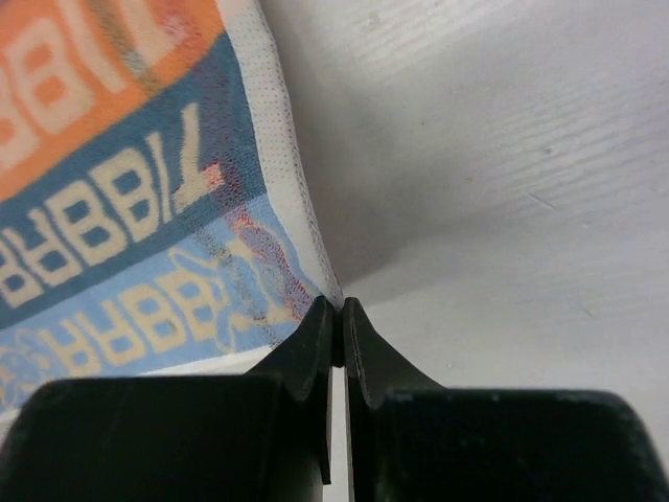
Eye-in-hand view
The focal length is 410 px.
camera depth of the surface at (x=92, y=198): 19.1 cm
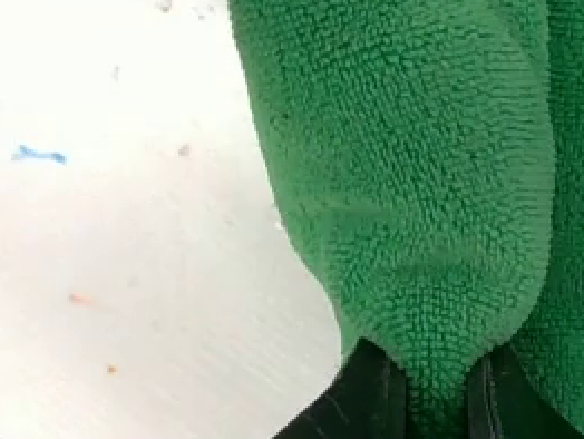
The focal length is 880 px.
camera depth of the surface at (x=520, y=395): 10.2 cm
